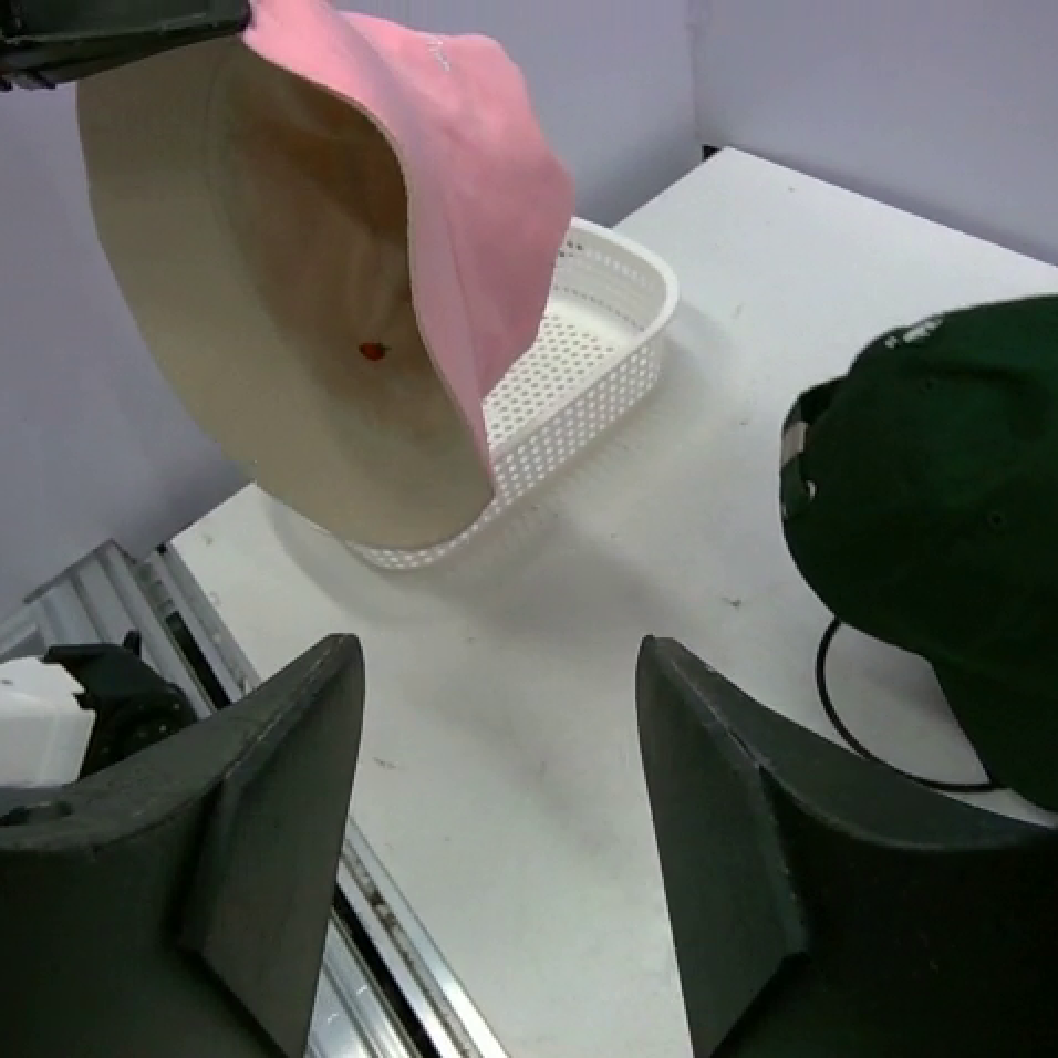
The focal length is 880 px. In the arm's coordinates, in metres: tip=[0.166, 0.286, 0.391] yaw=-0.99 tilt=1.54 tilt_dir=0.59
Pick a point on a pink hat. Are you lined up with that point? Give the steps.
Pink hat: at (335, 193)
Spot straight below the gripper: (708, 1025)
Error right in the image ~ -0.108 m
Error up in the image ~ 0.328 m
Image right, in the arm's axes = (cos(yaw), sin(yaw)) = (cos(-0.99), sin(-0.99)) = (0.549, -0.836)
Image up, in the arm's axes = (-sin(yaw), cos(yaw)) = (0.836, 0.549)
Move = error right * image right + error up * image up = -0.108 * (0.549, -0.836) + 0.328 * (0.836, 0.549) = (0.215, 0.270) m
Goal = tip + move = (0.166, 0.286) + (0.215, 0.270) = (0.381, 0.556) m
Distance to move = sqrt(0.215**2 + 0.270**2) = 0.345 m
Lined up (within 0.02 m)? 0.345 >= 0.02, so no
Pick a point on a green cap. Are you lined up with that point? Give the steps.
Green cap: at (999, 485)
Spot straight below the gripper: (708, 1025)
Error right in the image ~ 0.152 m
Error up in the image ~ 0.138 m
Image right, in the arm's axes = (cos(yaw), sin(yaw)) = (cos(-0.99), sin(-0.99)) = (0.549, -0.836)
Image up, in the arm's axes = (-sin(yaw), cos(yaw)) = (0.836, 0.549)
Move = error right * image right + error up * image up = 0.152 * (0.549, -0.836) + 0.138 * (0.836, 0.549) = (0.199, -0.051) m
Goal = tip + move = (0.166, 0.286) + (0.199, -0.051) = (0.365, 0.235) m
Distance to move = sqrt(0.199**2 + (-0.051)**2) = 0.205 m
Lined up (within 0.02 m)? 0.205 >= 0.02, so no
